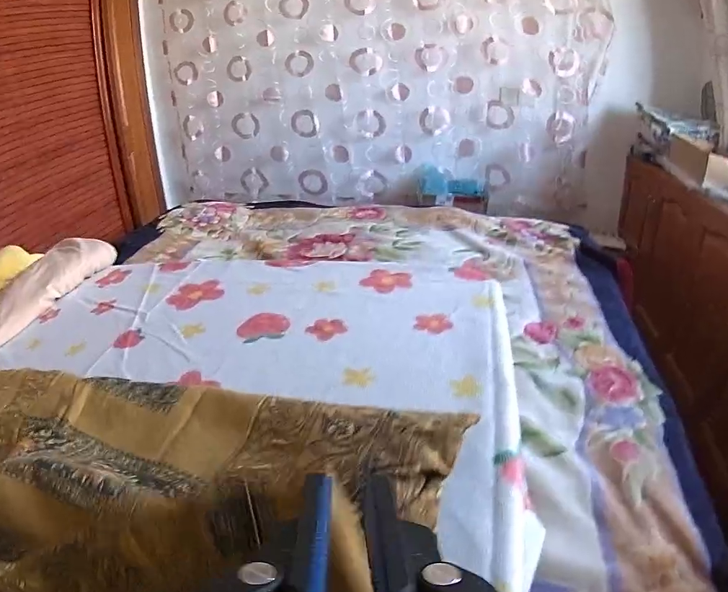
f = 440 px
what's the real distance point 72,271 to point 151,72
In m, please. Answer in JSON.
Answer: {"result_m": 2.10}
depth of point 673,83
In m, please. Answer in JSON.
Answer: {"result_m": 1.55}
Please tell me whether point 103,177 or point 618,441 is farther from the camera. Answer in JSON.
Answer: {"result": "point 103,177"}
